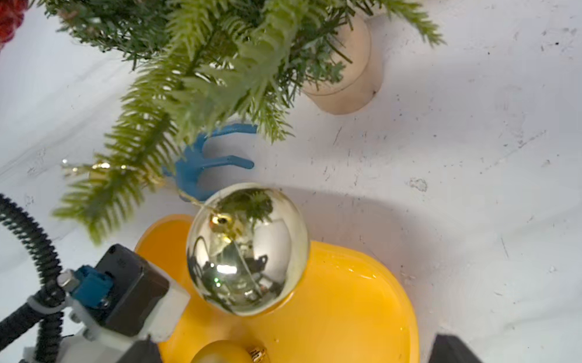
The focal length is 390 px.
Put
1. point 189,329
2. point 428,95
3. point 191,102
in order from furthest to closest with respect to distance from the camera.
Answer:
point 189,329, point 428,95, point 191,102

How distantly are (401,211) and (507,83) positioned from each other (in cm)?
12.9

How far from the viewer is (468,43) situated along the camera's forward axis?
1.080 feet

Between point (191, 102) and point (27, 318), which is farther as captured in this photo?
point (27, 318)

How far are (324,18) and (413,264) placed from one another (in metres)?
0.233

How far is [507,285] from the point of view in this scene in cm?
29.2

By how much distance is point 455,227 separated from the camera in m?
0.312

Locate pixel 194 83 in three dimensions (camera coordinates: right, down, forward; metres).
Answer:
(-0.028, -0.027, 0.111)

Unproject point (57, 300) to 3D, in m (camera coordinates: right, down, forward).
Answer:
(-0.114, 0.053, 0.199)

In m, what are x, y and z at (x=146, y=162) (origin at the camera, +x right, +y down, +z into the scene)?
(-0.040, -0.006, 0.110)

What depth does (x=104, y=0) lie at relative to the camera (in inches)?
5.63

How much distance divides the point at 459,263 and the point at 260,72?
252 mm

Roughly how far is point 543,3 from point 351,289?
271mm

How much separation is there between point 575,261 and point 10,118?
2.397 feet

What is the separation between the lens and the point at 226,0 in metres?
0.127

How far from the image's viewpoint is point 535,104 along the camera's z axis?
0.301 meters

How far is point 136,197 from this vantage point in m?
0.108

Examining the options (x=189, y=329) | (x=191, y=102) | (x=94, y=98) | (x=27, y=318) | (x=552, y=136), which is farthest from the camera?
(x=94, y=98)

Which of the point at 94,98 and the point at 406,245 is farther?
the point at 94,98

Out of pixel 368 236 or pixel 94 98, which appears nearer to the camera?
pixel 368 236

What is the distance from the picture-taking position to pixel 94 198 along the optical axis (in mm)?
98

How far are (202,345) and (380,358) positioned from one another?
0.562 feet

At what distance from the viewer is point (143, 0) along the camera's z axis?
0.443 feet
